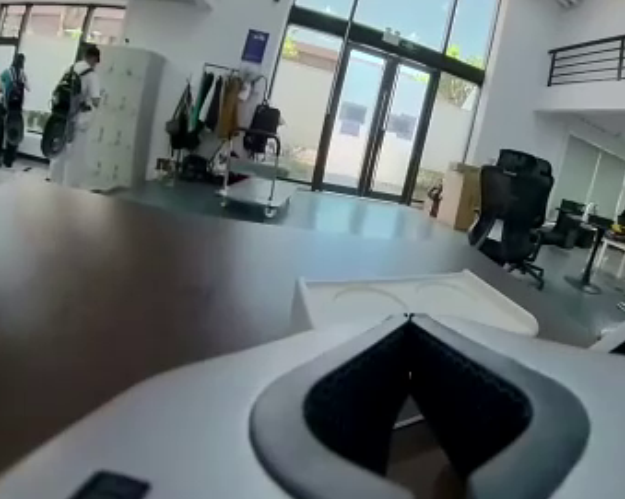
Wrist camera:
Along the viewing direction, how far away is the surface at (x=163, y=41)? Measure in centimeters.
It's 316.0 cm away.

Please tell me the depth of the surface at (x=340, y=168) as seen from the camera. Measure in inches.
Approximately 170.2 in.

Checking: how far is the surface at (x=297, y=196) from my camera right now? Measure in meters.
I'd say 3.920 m.

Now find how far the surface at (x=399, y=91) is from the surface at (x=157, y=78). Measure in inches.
They're about 140.3 in apart.

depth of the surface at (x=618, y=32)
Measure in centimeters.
I'd estimate 156.7 cm.

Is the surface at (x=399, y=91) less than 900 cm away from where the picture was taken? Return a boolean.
True

